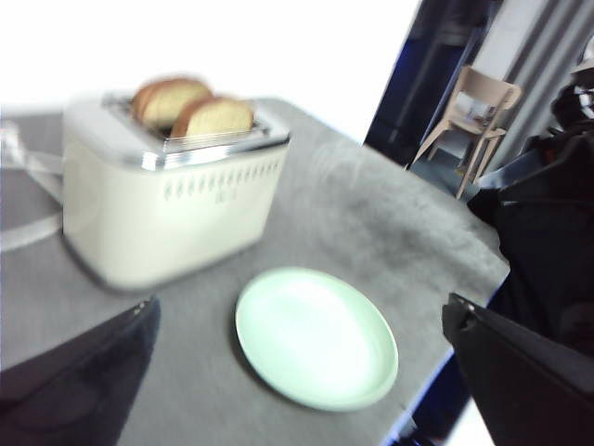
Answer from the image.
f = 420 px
To grab the bread located at 211,115, do I steer left or right? -> Left.
Specify the displacement of the fingertips to the plate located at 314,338, resolved along the gripper's left-right, up-down and forward-back axes. No need to be exact. -> Right 1 cm / down 23 cm / forward 31 cm.
Need depth of the toaster from the camera. No need to be exact. -> 43 cm.
What is the up/down distance the TCP must travel in the tool frame to align with the bread located at 211,115? No need to be exact. -> Up 2 cm.
How far do the fingertips need to slide left or right to match up with the toaster? No need to be exact. -> Left 15 cm.
How much farther forward along the gripper's pointing direction is the bread located at 211,115 than the fingertips? No need to be exact. -> 35 cm.
